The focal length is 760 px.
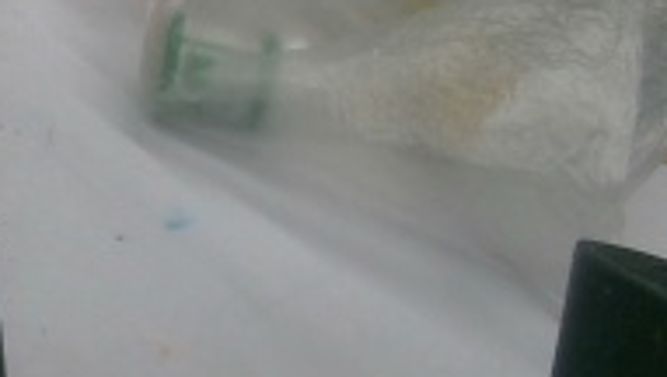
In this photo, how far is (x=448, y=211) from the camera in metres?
0.308

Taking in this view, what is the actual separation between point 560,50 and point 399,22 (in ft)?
0.196

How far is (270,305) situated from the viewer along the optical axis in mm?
238

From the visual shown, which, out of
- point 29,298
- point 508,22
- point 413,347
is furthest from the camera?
point 508,22

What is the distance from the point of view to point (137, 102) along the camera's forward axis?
31.3 cm

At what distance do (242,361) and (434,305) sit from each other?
0.266 feet

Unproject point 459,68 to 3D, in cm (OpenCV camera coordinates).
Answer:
(4.3, -4.2, 28.2)

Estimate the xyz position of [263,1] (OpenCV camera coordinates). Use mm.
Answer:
(-30, -76, 318)

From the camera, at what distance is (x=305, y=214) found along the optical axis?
286 millimetres

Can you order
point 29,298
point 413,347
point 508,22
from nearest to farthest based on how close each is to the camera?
point 29,298, point 413,347, point 508,22

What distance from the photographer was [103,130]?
0.940ft

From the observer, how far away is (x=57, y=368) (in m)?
0.188

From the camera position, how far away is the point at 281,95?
296mm

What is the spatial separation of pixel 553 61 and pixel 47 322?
18.9 cm

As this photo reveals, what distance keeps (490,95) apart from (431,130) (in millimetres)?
23

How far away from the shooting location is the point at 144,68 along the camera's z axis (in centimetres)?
30.7

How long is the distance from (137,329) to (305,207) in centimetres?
9.8

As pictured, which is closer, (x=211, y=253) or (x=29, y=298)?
(x=29, y=298)

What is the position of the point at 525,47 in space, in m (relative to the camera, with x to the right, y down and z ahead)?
(0.065, -0.048, 0.281)

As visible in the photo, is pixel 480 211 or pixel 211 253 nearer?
pixel 211 253

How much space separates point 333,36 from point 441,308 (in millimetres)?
116

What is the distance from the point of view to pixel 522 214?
29.3 cm

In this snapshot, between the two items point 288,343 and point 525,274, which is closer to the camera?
point 288,343
